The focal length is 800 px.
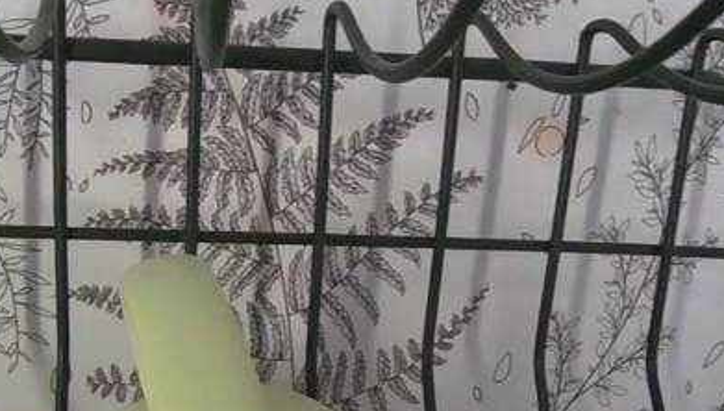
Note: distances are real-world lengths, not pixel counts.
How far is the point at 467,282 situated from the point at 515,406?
3.7cm

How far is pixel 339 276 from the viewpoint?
0.632ft

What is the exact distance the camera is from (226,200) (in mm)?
183

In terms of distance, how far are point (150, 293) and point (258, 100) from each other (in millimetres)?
87

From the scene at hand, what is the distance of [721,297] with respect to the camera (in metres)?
0.22

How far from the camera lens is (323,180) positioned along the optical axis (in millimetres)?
186

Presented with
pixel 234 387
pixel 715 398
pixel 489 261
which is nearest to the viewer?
pixel 234 387

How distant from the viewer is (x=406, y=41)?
0.19 metres

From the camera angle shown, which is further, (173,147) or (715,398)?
(715,398)

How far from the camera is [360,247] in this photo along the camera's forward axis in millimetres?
192

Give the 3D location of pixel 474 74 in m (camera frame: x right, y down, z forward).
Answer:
(0.026, -0.030, 0.191)

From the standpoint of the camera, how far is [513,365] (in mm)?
207

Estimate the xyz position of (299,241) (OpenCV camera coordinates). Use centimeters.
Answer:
(-1.5, 0.9, 18.9)

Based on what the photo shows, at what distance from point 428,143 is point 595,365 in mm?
75

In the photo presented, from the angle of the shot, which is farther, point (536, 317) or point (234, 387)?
point (536, 317)

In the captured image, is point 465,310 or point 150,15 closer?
point 150,15

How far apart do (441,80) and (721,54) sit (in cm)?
7.1

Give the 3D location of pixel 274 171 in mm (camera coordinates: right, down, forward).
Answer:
(-21, -8, 185)

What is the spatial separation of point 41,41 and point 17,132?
21 mm

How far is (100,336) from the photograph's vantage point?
0.18 metres

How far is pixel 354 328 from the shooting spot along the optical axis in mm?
196

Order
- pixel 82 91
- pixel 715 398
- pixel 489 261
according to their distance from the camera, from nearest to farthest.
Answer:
1. pixel 82 91
2. pixel 489 261
3. pixel 715 398

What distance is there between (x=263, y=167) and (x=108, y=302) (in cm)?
4.8
